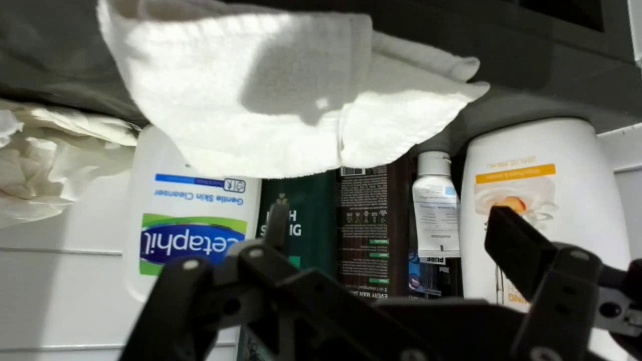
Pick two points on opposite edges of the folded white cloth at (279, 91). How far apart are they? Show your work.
True span ~ 17.4 cm
Opposite edges: (124, 82), (470, 103)
Span in pixels = sqrt((470 - 124)**2 + (103 - 82)**2) = 347 px
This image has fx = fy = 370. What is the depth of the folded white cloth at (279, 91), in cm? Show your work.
Distance = focal length * true span / span in pixels = 370 * 17.4 / 347 = 18.6 cm
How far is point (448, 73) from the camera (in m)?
0.180
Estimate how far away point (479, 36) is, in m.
0.204
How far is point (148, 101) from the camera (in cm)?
17.1
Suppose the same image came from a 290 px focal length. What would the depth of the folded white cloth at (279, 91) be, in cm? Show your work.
Distance = focal length * true span / span in pixels = 290 * 17.4 / 347 = 14.5 cm
